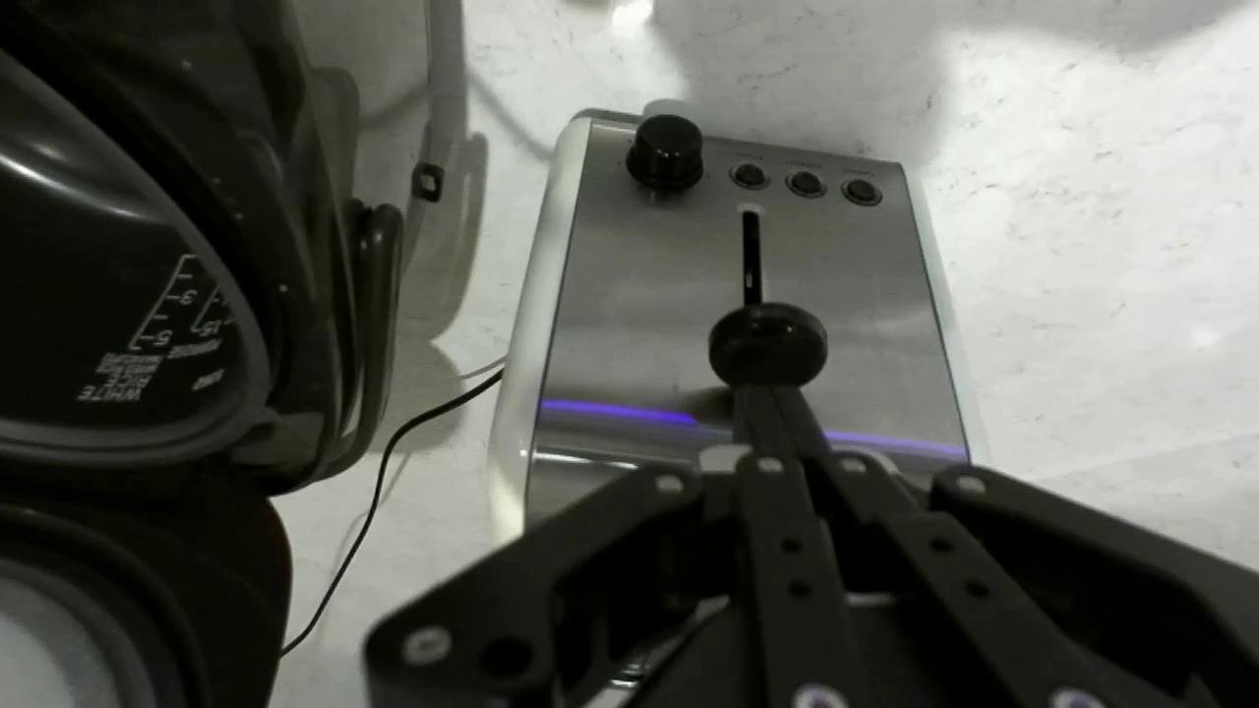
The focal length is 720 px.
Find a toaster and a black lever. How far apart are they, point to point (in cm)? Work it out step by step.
Toaster: pixel (648, 315), depth ≈ 23.7 cm
Black lever: pixel (769, 345), depth ≈ 19.1 cm
Offset across the image ≈ 3.3 cm
Depth offset = 23.7 - 19.1 = 4.6 cm
Distance = sqrt(offset across the image^2 + depth offset^2) = sqrt(3.3^2 + 4.6^2) = 5.7 cm
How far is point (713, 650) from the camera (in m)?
0.09
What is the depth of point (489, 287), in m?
0.42
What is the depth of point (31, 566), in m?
0.25
